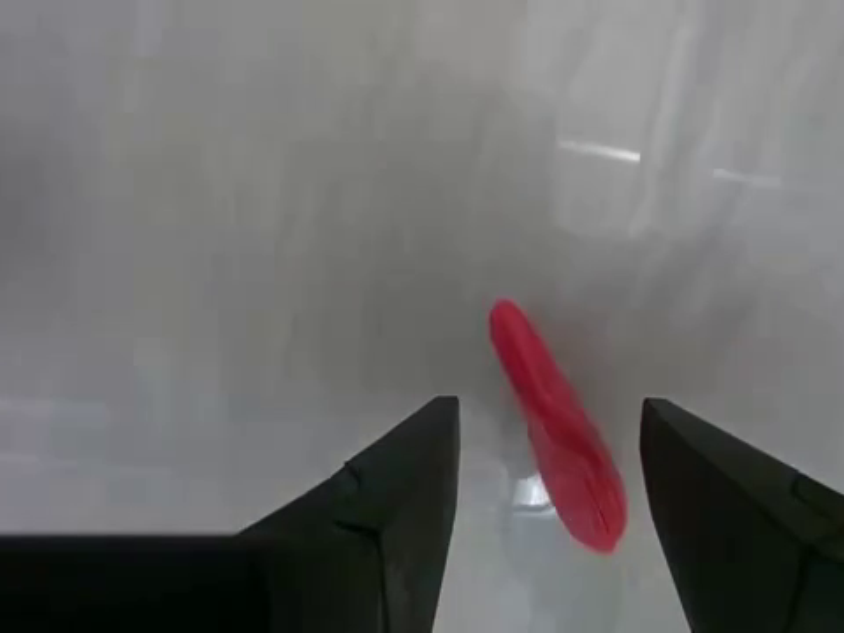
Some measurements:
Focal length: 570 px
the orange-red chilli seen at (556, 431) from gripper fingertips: 5 mm
